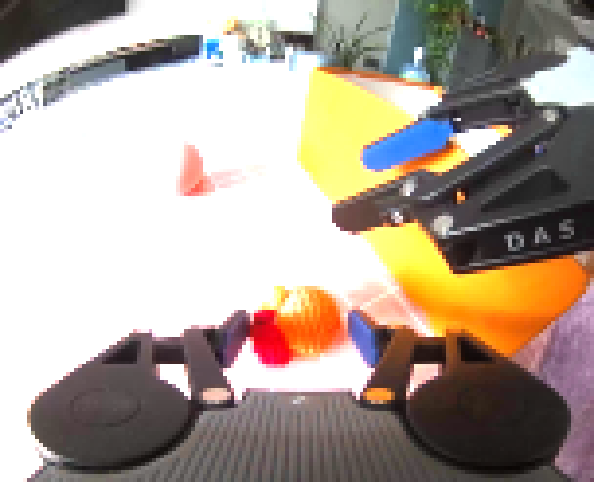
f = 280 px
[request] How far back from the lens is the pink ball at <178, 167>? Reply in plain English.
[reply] The pink ball at <178, 167> appears at a camera distance of 21.8 centimeters.
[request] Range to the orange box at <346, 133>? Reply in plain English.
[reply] From where the picture was taken, the orange box at <346, 133> is about 21.5 centimeters away.
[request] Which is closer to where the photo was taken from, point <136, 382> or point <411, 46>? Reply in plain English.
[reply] Of the two, point <136, 382> and point <411, 46>, the one nearest the camera is point <136, 382>.
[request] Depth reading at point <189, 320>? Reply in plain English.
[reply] The distance from the camera to point <189, 320> is 16.0 centimeters.
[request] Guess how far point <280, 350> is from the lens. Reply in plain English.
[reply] The depth of point <280, 350> is 11.9 centimeters.
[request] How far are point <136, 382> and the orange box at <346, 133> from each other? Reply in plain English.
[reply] The Euclidean distance from point <136, 382> to the orange box at <346, 133> measures 22.1 centimeters.
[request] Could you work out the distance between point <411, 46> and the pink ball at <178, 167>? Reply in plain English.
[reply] A string stretched from point <411, 46> to the pink ball at <178, 167> would measure 246.1 centimeters.
